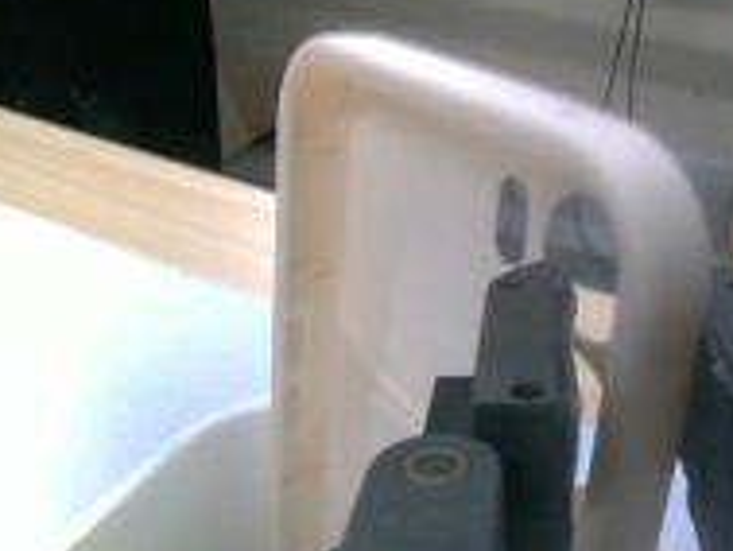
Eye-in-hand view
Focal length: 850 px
From the camera's point of view, which is nearer: the point at <67, 455> or the point at <641, 285>?
The point at <641, 285>
The point at <541, 506> — depth?
About 75 millimetres
So how far away from us is the point at <71, 308> in this picture?
About 372 millimetres
What's the distance to the point at <335, 246> from the camera position?
About 146 millimetres
Taking 2900 millimetres as the threshold, is the point at <680, 29> beyond it from the camera?
No
Estimate the camera's range to the point at <374, 21>.
About 1599 millimetres
what is distance between the point at <374, 21> and the point at <541, 506>
About 1602 millimetres
what is distance between the point at <641, 285> and the point at <680, 29>
About 1321 millimetres
